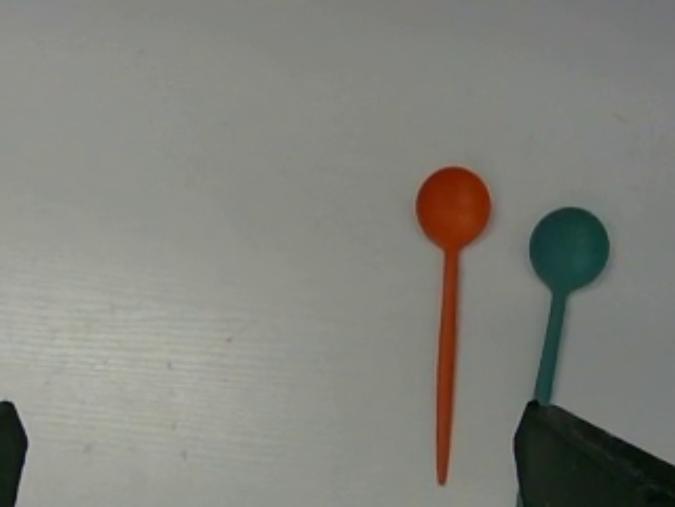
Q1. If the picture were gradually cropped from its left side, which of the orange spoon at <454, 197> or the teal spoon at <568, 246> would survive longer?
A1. The teal spoon.

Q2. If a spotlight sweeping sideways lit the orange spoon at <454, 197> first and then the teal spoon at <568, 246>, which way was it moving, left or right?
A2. Right.

